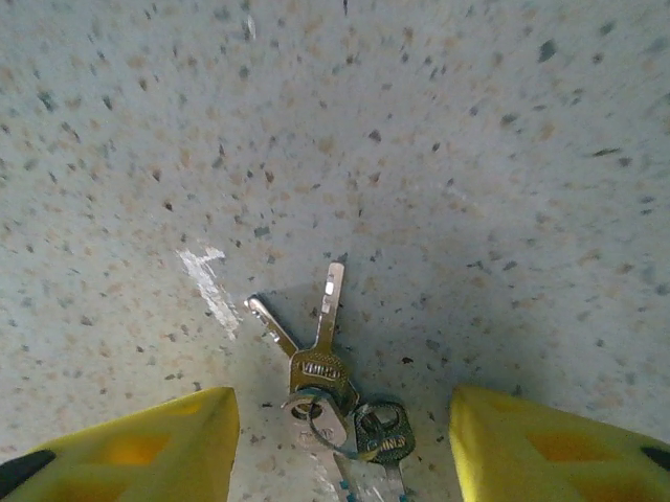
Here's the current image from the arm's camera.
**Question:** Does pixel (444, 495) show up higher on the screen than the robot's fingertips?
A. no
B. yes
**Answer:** A

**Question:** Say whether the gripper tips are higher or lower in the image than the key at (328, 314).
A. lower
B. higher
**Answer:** A

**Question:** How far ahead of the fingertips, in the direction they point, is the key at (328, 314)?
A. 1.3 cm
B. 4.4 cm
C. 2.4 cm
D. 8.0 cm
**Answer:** A

